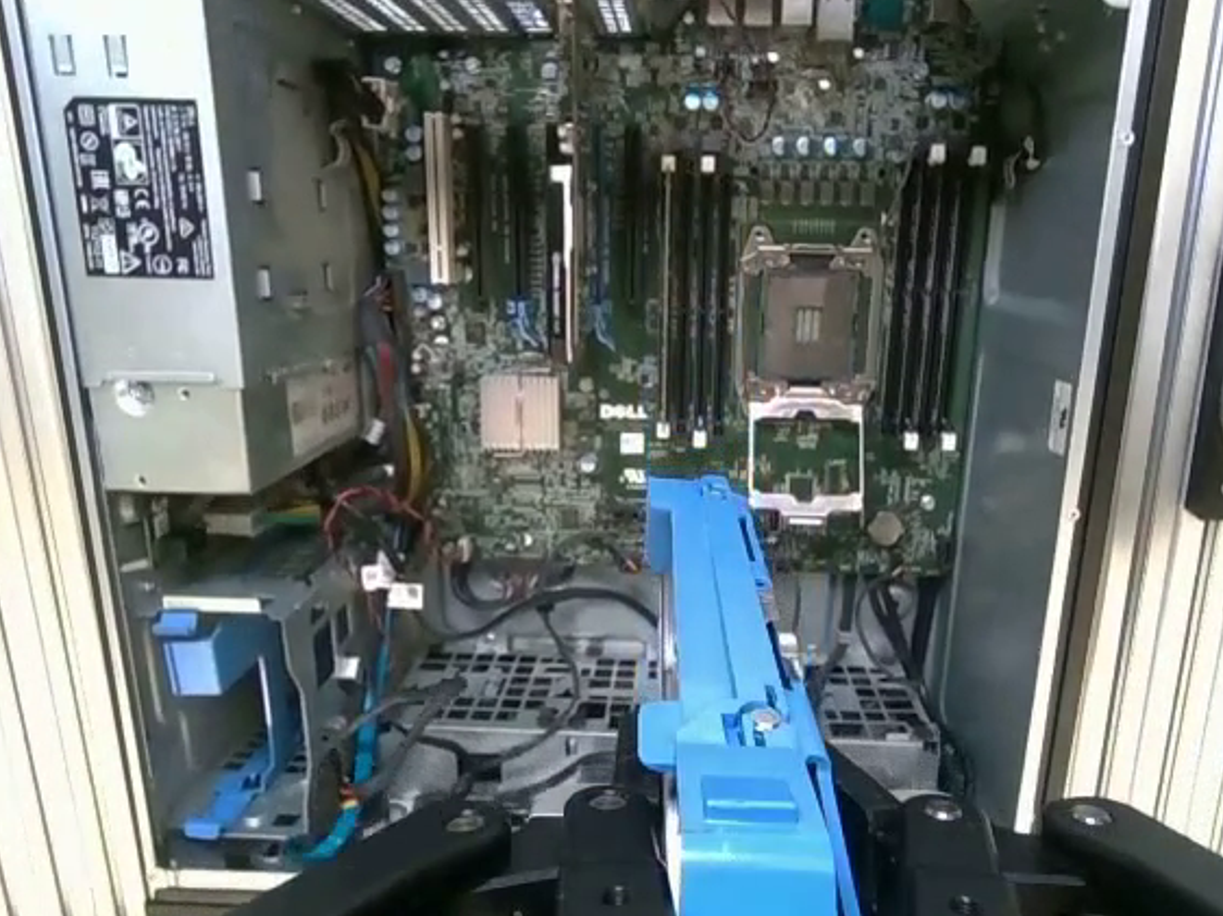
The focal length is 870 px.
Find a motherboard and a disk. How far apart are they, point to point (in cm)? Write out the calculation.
Motherboard: pixel (673, 277), depth ≈ 46.5 cm
Disk: pixel (727, 666), depth ≈ 14.9 cm
Difference across the image ≈ 14.2 cm
Depth difference = 46.5 - 14.9 = 31.6 cm
Total distance = √(difference across the image² + depth difference²) = √(14.2² + 31.6²) = 34.6 cm
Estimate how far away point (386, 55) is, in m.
0.44
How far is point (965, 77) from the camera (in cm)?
43.2
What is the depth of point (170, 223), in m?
0.33
